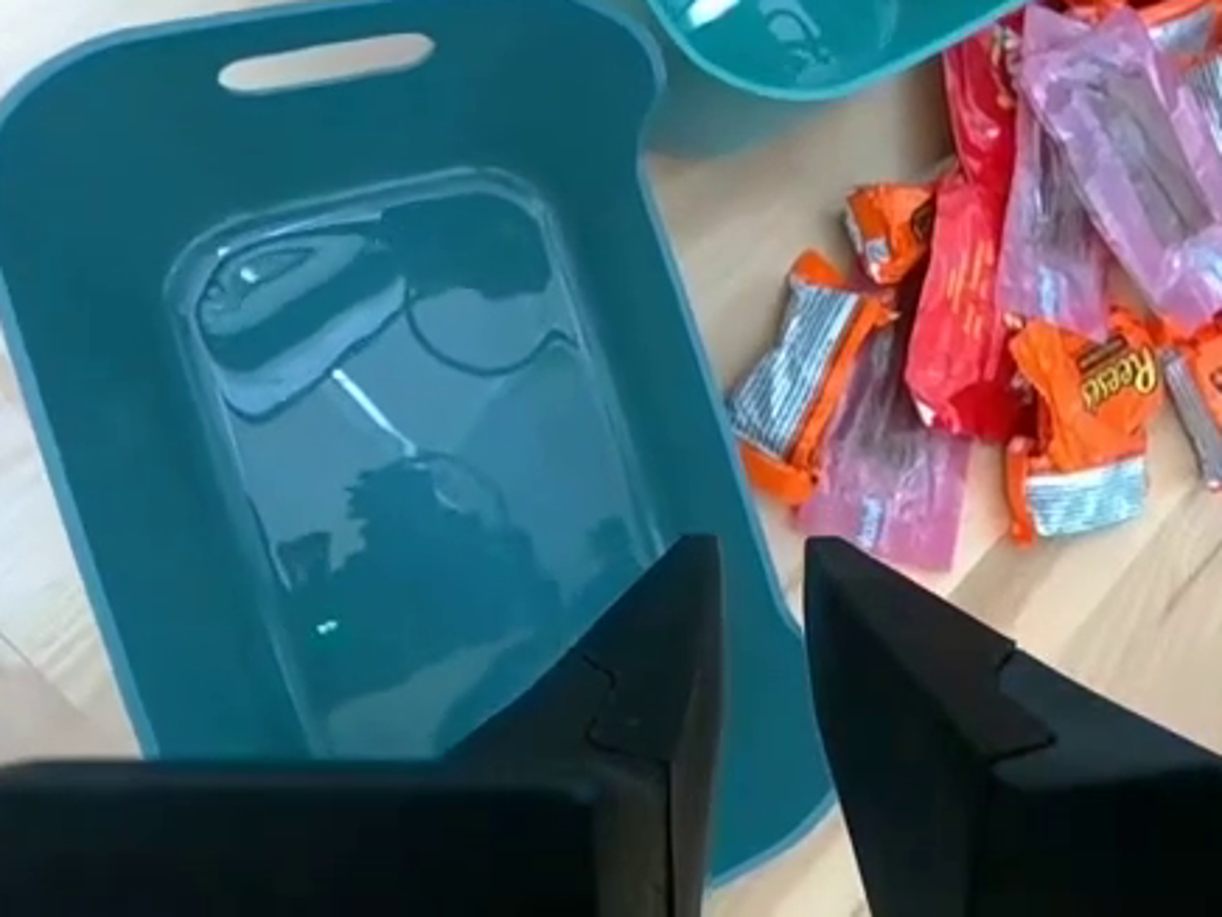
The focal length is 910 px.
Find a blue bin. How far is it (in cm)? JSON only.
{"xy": [334, 276], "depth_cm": 25.7}
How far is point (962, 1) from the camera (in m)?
0.29
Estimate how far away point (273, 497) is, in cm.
24.7
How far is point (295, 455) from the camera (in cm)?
24.9
